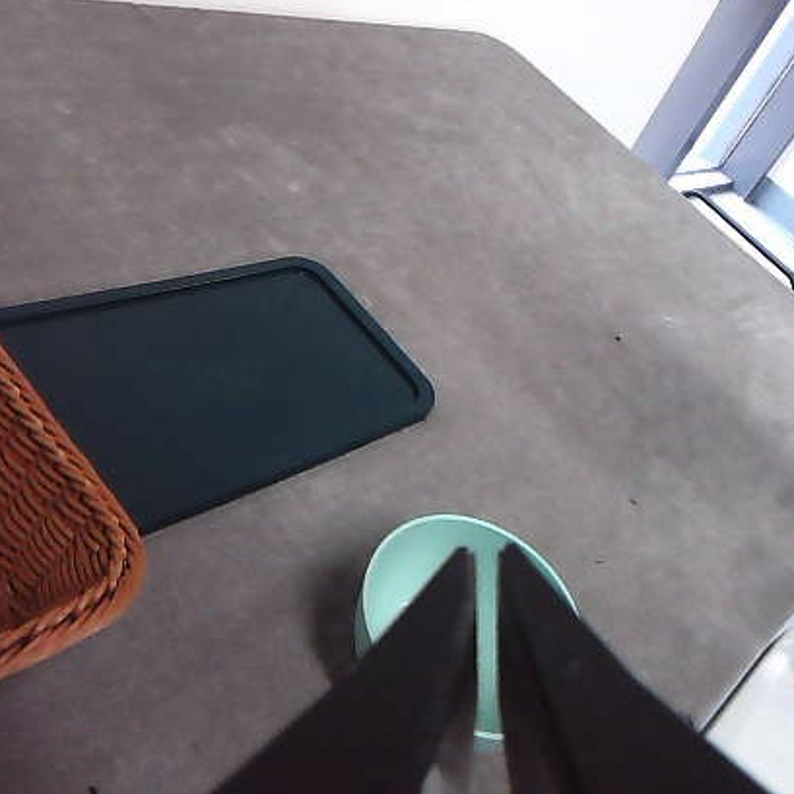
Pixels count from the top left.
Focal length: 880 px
### Say how far the tool tip is from the wicker basket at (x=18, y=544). Give it in cm. A rough figure will do. Tell me briefly.
Looks like 34 cm.

